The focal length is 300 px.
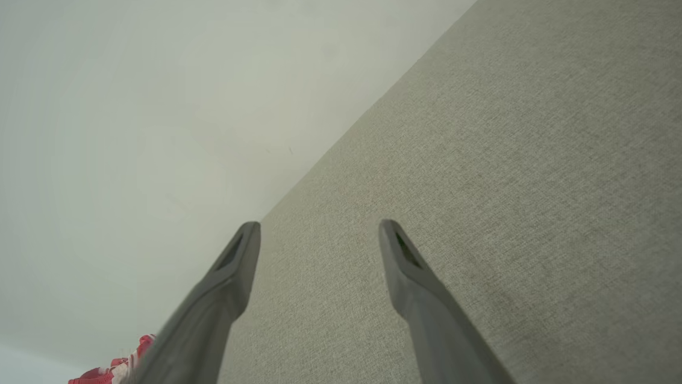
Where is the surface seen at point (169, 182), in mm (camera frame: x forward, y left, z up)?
(663, 393, 23)

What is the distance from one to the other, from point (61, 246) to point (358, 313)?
895 millimetres

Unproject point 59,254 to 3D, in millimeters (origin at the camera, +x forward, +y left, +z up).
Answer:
(722, 749, -164)

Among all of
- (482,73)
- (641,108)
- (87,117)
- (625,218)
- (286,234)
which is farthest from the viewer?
(87,117)

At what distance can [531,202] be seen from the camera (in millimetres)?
177

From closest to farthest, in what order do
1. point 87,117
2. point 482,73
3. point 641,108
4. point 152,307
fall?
point 641,108
point 482,73
point 87,117
point 152,307

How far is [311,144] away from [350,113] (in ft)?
0.353

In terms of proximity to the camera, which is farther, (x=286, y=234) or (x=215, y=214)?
(x=215, y=214)

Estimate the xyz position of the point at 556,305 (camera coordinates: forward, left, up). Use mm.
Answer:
(140, -106, -56)

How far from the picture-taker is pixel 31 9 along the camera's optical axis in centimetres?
47.7

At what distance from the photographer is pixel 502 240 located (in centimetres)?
17.5

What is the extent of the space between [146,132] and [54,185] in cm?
27.3

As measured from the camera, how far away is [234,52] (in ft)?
1.836

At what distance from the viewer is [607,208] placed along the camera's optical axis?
0.148m

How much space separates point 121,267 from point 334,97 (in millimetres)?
729

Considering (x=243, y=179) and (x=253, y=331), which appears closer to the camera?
(x=253, y=331)

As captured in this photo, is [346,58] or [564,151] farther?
[346,58]

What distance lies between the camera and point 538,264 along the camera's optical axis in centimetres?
15.5

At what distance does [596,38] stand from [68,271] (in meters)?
1.125

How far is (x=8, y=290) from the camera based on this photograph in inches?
29.85

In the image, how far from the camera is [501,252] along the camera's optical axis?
17.2 centimetres

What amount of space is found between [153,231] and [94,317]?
43.6 centimetres

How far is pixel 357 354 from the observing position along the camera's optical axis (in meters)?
0.198
